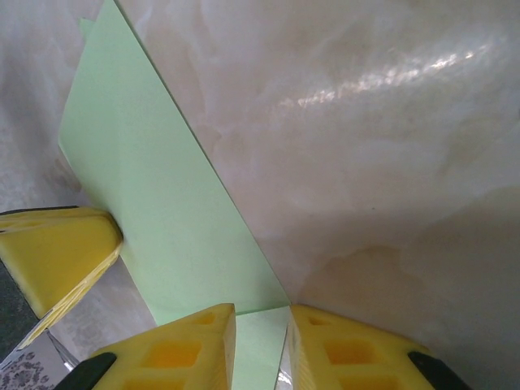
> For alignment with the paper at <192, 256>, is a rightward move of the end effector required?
no
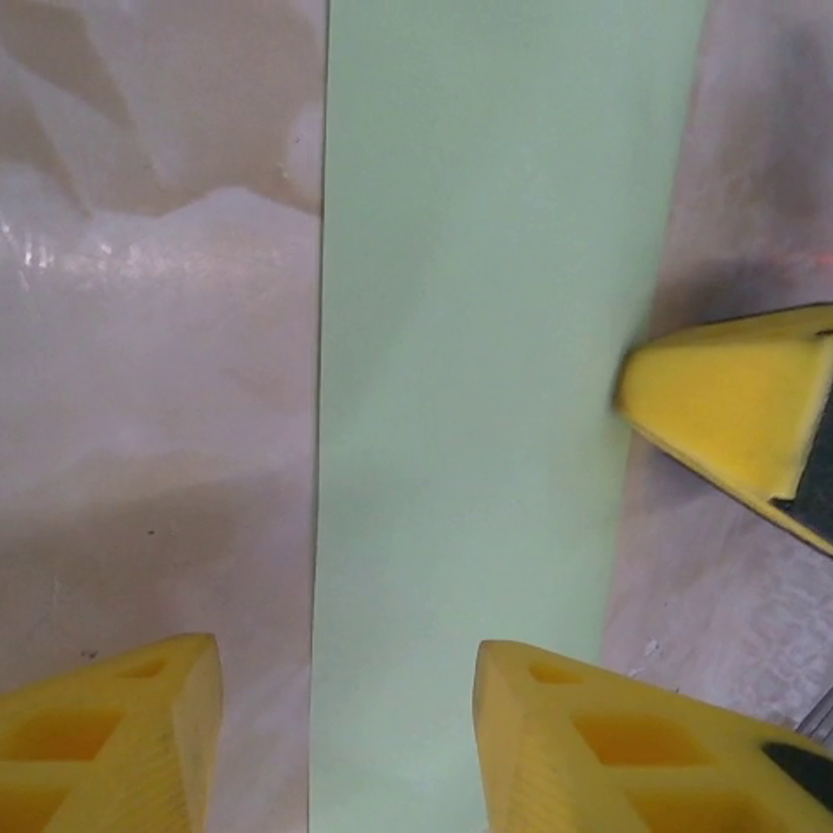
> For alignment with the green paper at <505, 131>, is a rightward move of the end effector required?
yes
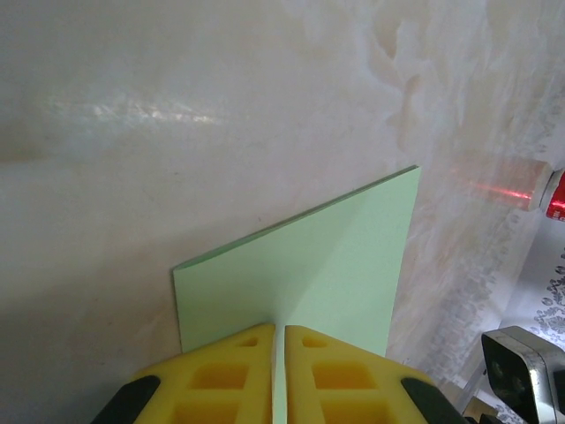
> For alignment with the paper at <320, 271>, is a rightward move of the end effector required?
yes
